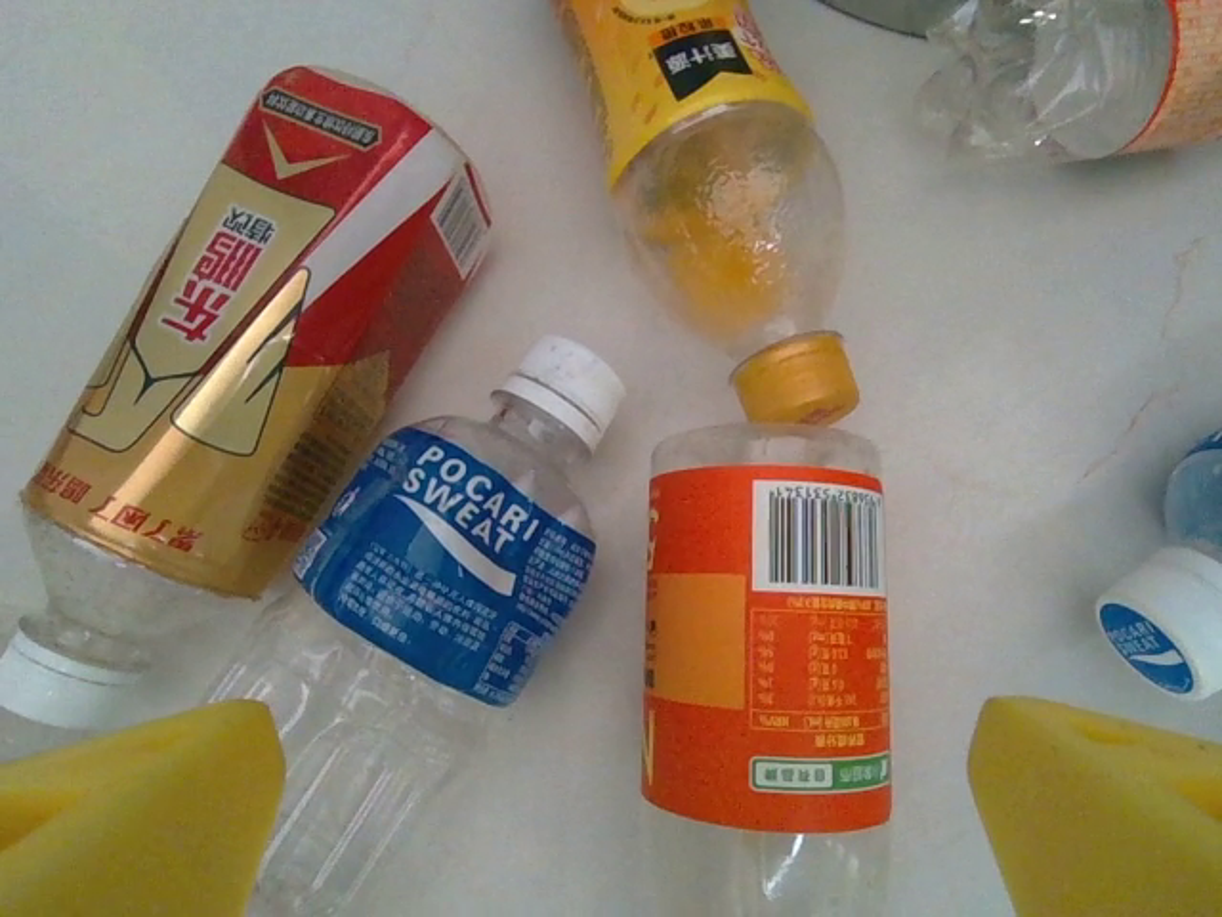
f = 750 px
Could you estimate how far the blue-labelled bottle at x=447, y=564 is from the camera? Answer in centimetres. 16.6
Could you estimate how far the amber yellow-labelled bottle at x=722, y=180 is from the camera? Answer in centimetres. 19.6
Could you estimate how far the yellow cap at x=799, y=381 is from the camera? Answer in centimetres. 19.1
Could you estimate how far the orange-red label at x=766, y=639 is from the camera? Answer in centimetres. 15.8
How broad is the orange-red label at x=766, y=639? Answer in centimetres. 5.3
